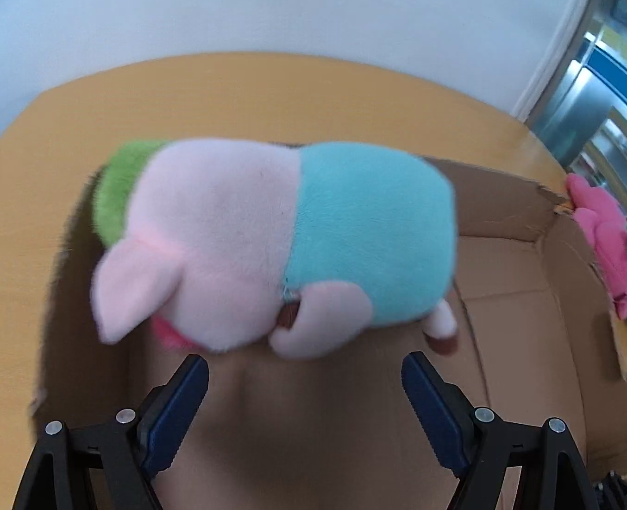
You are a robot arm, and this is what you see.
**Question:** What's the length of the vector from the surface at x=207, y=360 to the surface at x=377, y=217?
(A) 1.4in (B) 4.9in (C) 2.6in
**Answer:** B

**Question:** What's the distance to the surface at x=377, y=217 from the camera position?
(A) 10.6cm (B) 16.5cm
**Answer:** A

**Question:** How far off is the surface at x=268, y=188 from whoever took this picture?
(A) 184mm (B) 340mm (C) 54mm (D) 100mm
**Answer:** D

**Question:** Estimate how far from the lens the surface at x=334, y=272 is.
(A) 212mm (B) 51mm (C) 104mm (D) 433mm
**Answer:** C

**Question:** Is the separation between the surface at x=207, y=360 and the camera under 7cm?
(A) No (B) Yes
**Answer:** A

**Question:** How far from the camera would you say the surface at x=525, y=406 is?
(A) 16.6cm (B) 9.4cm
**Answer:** A

